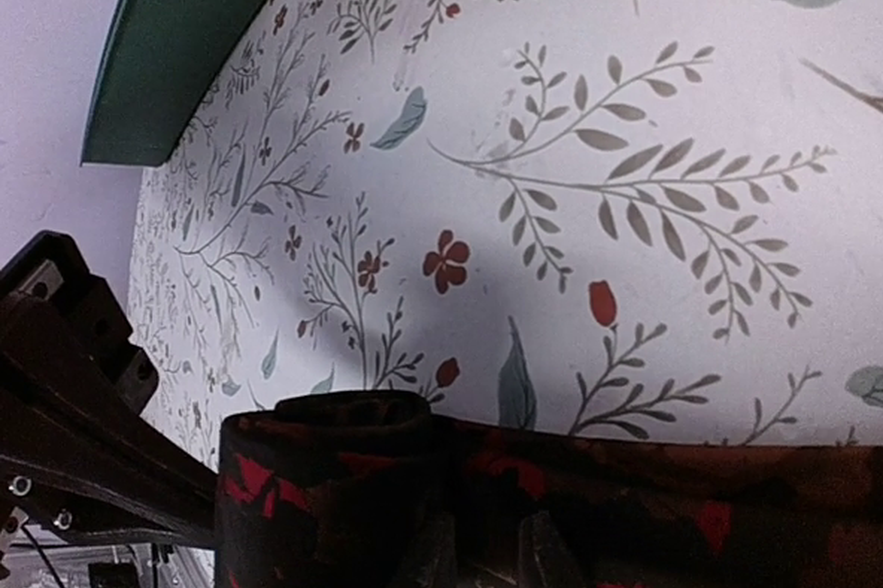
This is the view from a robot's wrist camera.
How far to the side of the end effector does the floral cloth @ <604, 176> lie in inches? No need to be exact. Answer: right by 1 in
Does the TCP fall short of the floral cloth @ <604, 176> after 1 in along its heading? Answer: yes
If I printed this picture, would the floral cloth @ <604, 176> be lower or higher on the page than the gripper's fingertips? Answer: higher
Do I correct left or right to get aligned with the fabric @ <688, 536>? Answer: right
